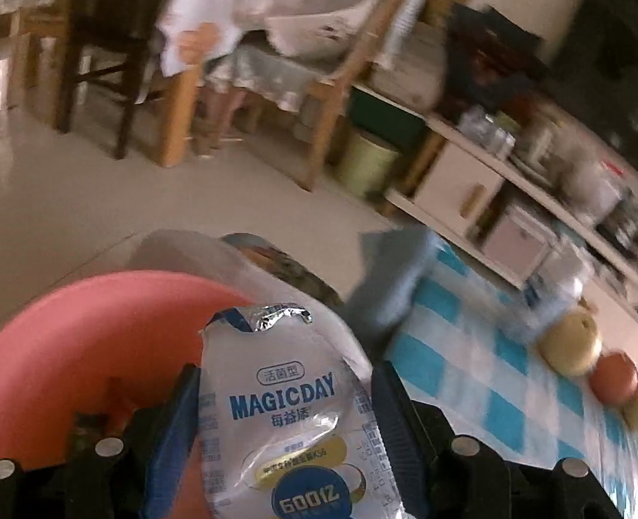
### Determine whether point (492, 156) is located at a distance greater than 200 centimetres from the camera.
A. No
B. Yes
A

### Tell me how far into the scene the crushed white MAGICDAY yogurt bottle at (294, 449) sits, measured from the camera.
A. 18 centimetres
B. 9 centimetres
B

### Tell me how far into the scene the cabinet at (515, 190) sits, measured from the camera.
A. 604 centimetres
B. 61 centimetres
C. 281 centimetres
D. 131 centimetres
D

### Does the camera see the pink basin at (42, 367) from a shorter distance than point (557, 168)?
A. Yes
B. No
A

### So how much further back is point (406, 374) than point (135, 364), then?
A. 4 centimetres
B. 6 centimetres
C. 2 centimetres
B

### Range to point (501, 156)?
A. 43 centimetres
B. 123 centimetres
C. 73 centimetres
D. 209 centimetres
B

